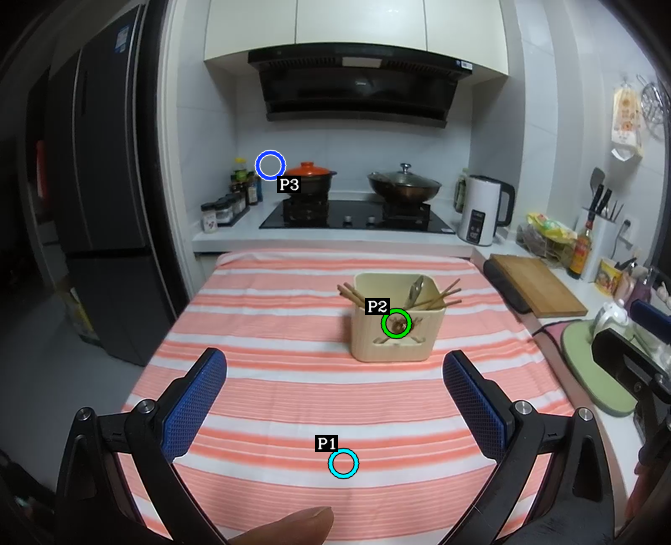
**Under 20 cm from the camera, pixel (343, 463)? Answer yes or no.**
No.

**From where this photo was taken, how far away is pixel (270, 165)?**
125.8 cm.

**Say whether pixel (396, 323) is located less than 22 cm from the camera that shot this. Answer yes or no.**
No.

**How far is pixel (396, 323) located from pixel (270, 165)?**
116.1 cm.

